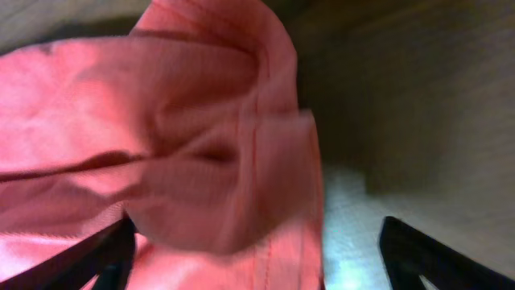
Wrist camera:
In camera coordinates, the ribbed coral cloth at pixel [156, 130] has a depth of ten centimetres.
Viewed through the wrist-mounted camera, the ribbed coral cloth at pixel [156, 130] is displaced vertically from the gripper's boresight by three centimetres up.
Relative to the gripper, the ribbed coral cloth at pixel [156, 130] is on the left.
